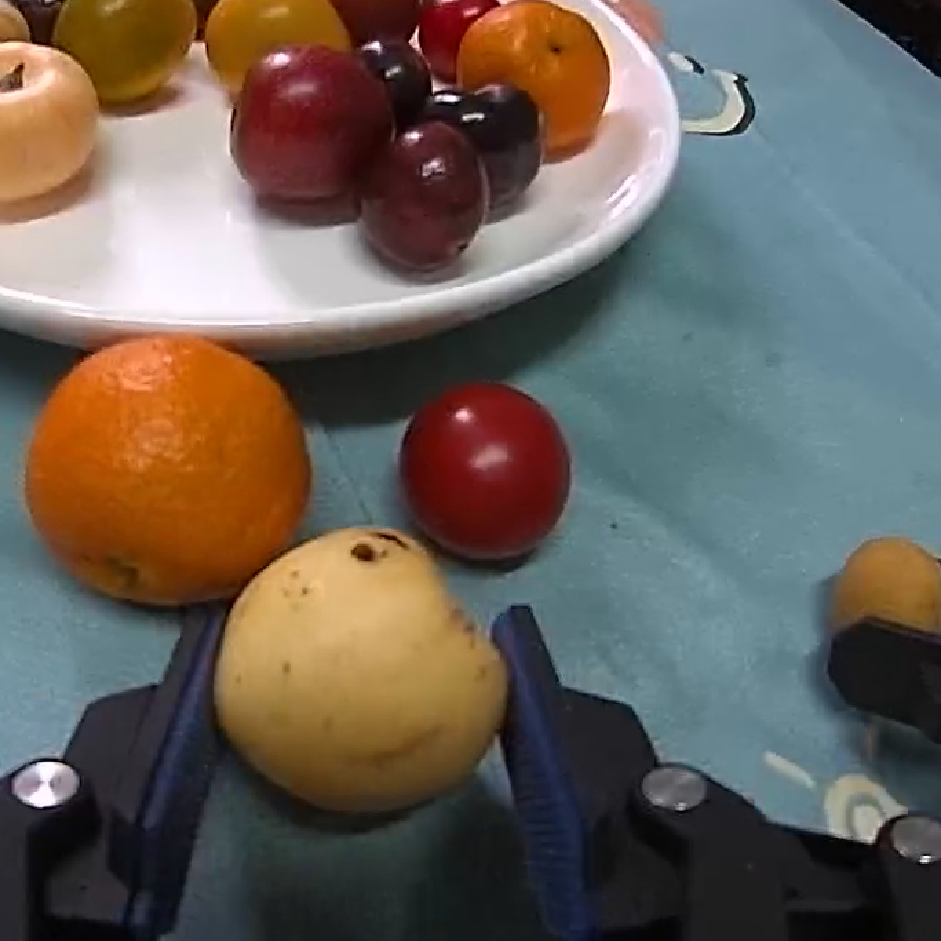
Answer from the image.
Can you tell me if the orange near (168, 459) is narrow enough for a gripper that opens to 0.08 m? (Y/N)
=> Y
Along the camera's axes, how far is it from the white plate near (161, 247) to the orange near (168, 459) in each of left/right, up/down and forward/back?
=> Right 0.019 m, down 0.045 m, back 0.073 m
